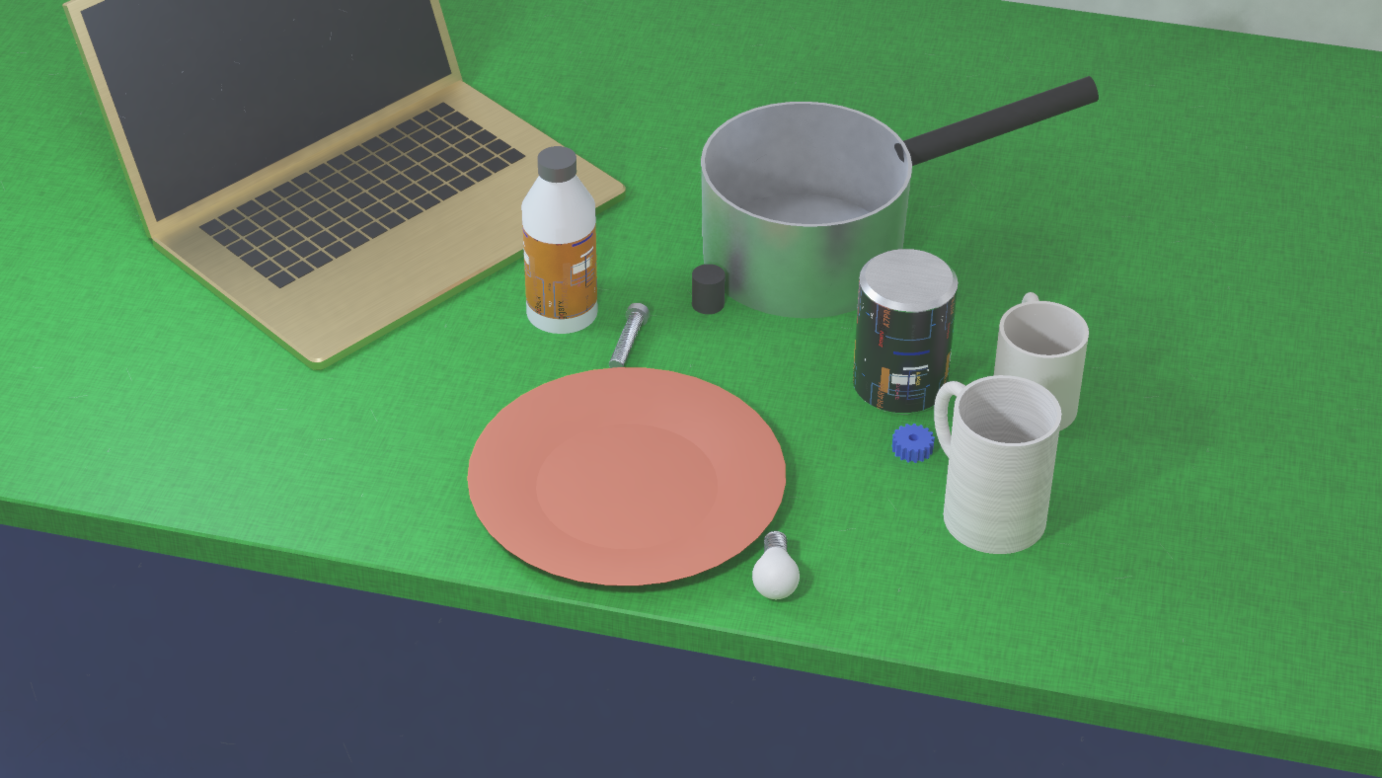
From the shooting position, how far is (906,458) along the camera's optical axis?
1890 millimetres

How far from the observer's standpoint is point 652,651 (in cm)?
290.7

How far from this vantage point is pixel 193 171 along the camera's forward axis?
6.842 feet

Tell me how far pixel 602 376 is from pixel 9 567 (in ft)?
4.337

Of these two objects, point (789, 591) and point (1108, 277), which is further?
point (1108, 277)

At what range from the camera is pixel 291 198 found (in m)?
2.110

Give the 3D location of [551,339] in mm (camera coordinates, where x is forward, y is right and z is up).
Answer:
(1995, -111, 40)

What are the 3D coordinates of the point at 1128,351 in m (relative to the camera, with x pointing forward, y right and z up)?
(1.988, 0.348, 0.029)

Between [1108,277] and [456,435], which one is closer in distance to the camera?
[456,435]

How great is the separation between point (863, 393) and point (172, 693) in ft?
4.005

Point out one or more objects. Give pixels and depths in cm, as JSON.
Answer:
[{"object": "mug", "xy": [1044, 350], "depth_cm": 194.0}, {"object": "cylinder", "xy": [708, 288], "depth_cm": 200.2}]

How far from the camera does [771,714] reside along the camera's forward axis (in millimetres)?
2836

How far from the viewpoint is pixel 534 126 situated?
2.213 m

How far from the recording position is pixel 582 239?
1.947 metres

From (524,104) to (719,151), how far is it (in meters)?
0.255

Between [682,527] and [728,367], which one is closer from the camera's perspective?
[682,527]

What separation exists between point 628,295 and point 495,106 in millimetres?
278

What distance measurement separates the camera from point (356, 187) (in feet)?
6.965
